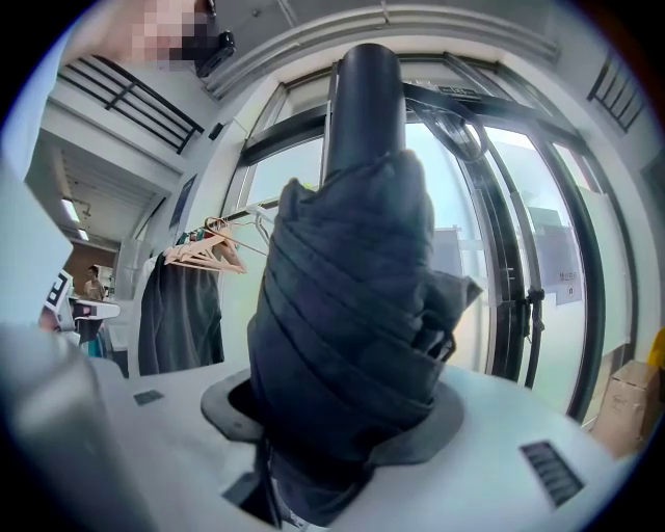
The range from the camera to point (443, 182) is 612 millimetres.
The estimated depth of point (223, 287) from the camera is 992 millimetres.
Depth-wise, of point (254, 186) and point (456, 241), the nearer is point (456, 241).
